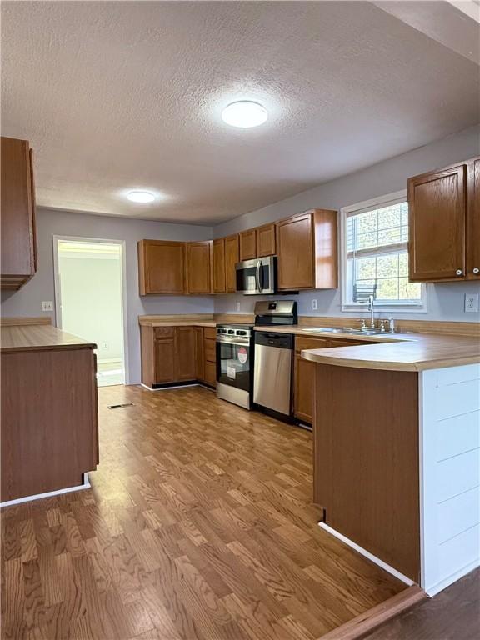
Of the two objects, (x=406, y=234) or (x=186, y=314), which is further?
(x=186, y=314)

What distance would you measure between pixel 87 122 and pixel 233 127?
986 mm

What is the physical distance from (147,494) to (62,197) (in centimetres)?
351

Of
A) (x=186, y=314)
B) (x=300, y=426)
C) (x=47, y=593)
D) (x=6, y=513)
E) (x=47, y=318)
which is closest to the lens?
(x=47, y=593)

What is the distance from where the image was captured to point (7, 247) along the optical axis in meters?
2.13

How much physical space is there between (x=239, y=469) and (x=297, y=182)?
2.86m

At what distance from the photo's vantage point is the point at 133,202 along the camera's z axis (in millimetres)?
4660

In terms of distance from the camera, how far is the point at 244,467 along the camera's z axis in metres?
2.66

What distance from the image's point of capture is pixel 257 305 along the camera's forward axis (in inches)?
198

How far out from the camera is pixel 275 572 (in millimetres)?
1611

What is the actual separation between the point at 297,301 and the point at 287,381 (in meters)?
1.18

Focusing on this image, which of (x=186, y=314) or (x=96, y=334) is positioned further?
(x=96, y=334)

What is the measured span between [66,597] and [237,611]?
0.67 metres

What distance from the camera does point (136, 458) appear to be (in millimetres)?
2859

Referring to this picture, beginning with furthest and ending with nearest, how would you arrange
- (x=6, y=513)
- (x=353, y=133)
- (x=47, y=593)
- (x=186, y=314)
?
(x=186, y=314), (x=353, y=133), (x=6, y=513), (x=47, y=593)

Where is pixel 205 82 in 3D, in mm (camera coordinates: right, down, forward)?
(-193, -1324, 2148)

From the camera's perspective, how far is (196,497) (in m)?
2.25

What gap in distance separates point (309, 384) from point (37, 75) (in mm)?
2881

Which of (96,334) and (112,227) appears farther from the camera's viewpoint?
(96,334)

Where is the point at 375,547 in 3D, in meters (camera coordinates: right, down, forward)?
(0.59, 1.00, 1.68)

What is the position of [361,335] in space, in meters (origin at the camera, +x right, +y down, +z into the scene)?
(0.94, 0.12, 2.99)

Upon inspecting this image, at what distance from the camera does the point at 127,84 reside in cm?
216

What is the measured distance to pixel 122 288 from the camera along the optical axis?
554cm
